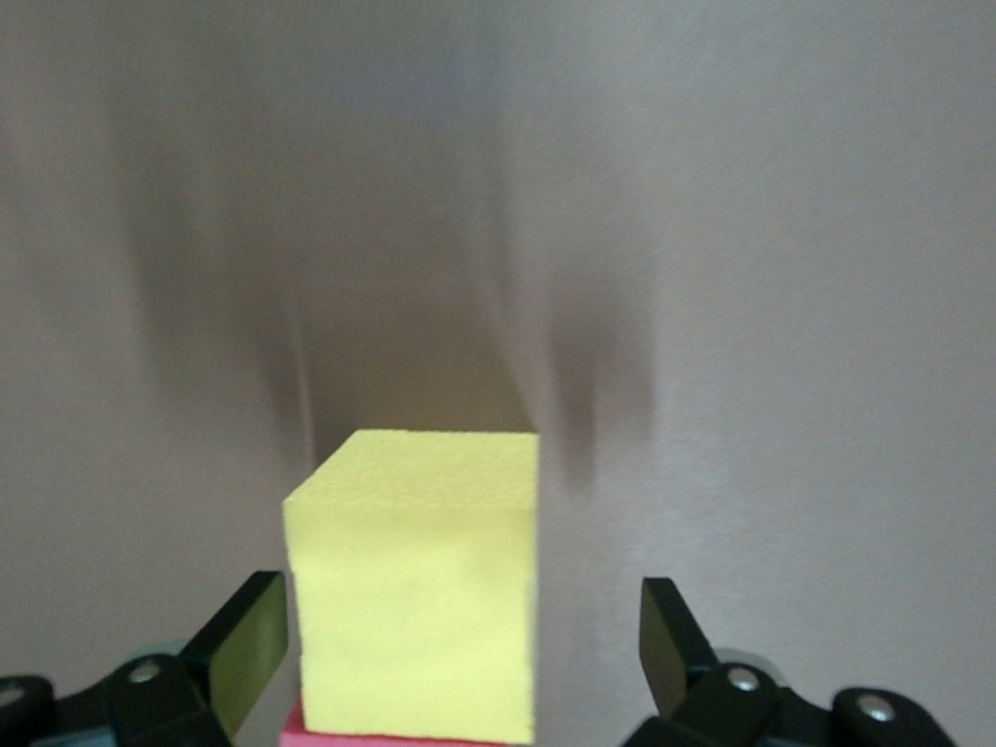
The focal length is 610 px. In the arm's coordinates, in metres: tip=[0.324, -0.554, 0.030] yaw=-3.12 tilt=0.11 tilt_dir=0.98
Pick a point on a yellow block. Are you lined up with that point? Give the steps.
Yellow block: pixel (416, 598)
Where the gripper would land: (465, 608)
Offset right in the image: about -0.008 m
Offset up in the image: about 0.017 m
Image right, in the arm's axes = (cos(yaw), sin(yaw)) = (cos(-3.12), sin(-3.12)) = (-1.000, -0.022)
Image up, in the arm's axes = (-sin(yaw), cos(yaw)) = (0.022, -1.000)
Move = offset right * image right + offset up * image up = -0.008 * (-1.000, -0.022) + 0.017 * (0.022, -1.000) = (0.008, -0.017) m
New position = tip + move = (0.324, -0.554) + (0.008, -0.017) = (0.332, -0.571) m
Length of the move = sqrt(0.008^2 + (-0.017)^2) = 0.019 m
Lined up (within 0.02 m)? 0.019 < 0.02, so yes
